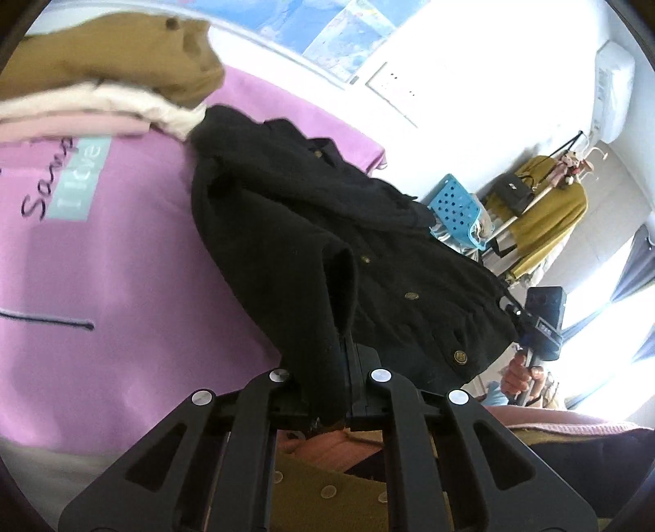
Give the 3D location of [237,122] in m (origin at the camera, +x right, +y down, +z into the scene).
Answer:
(-0.119, -0.190, 0.284)

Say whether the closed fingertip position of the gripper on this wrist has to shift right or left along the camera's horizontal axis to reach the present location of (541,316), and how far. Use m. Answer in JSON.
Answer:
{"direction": "right", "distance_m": 0.366}

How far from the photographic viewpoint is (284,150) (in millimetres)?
301

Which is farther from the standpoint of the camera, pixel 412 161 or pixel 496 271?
pixel 496 271

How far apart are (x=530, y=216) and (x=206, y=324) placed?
1320 mm

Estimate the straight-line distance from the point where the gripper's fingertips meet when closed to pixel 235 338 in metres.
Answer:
0.092

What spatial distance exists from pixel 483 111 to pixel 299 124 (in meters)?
0.657

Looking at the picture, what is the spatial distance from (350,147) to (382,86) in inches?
7.53

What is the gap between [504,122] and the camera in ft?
2.302

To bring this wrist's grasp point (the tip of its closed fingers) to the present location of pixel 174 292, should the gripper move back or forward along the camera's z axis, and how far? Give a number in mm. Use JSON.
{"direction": "forward", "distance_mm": 39}

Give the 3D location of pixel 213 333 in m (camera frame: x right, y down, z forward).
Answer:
(-0.086, 0.051, 0.174)

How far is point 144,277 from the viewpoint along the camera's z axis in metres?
0.158

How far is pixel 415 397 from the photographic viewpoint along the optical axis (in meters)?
0.070

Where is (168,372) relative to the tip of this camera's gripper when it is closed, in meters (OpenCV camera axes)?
(-0.106, 0.037, 0.004)

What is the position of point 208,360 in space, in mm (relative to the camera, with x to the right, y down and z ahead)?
(-85, 68, 160)

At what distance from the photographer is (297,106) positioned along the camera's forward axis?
477 mm

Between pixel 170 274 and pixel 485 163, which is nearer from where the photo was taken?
pixel 170 274

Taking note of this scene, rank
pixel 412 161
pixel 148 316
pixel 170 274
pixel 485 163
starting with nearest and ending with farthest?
1. pixel 148 316
2. pixel 170 274
3. pixel 412 161
4. pixel 485 163

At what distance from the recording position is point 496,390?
851 millimetres

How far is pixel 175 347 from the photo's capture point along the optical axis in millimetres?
148

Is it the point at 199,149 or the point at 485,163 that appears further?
the point at 485,163

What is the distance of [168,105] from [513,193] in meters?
1.311

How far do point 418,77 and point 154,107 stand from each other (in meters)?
0.610

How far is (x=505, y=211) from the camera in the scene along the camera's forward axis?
1034 mm

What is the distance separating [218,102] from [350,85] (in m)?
0.300

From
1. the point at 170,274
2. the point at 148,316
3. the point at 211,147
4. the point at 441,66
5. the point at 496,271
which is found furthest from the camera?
the point at 496,271

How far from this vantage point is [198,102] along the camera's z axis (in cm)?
23.7
